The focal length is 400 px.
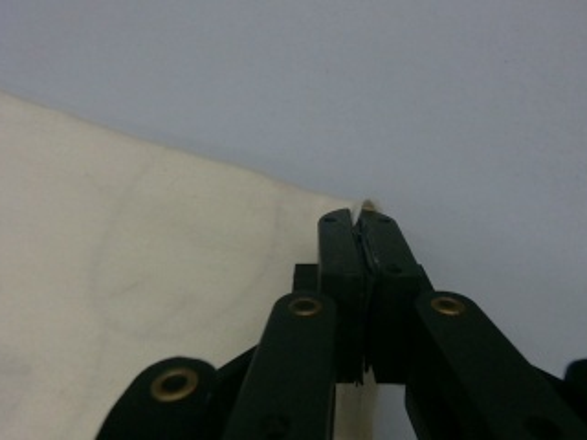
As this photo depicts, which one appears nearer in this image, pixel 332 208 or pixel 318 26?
pixel 332 208

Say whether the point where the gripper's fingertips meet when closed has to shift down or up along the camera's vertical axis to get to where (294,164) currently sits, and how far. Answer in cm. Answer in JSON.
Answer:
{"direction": "up", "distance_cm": 2.7}

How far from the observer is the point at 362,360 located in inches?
3.24

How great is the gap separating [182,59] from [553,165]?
0.164 metres

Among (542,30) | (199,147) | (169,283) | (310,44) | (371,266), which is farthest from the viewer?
(542,30)

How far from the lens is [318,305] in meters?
0.072

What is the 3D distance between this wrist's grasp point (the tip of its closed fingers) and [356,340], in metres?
0.037

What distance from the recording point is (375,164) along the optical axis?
0.153m

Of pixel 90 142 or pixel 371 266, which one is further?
pixel 90 142

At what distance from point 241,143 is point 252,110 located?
17 millimetres

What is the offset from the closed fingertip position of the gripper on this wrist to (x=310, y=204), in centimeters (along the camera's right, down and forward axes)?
(-1.0, -1.2, 3.3)

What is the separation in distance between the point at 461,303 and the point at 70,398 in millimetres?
107

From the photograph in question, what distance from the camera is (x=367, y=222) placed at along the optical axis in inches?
3.81

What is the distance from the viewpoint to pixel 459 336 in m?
0.062

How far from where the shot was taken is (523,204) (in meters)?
0.148

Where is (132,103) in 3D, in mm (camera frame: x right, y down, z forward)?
(-62, -46, 160)

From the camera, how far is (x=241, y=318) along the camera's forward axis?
0.383ft

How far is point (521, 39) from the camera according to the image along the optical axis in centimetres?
19.9

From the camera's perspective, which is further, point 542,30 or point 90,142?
point 542,30

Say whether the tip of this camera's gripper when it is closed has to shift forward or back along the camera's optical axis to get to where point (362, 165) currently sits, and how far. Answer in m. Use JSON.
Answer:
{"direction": "forward", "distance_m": 0.040}

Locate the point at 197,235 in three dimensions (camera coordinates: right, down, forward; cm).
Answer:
(-3.2, 0.5, 13.6)

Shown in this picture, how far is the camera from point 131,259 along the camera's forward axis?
131 millimetres

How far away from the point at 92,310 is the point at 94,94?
3.41 inches

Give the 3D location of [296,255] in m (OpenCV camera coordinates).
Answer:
(0.001, 0.011, 0.126)

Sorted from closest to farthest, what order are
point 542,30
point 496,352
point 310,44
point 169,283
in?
1. point 496,352
2. point 169,283
3. point 310,44
4. point 542,30

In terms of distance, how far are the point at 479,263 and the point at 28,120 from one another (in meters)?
0.171
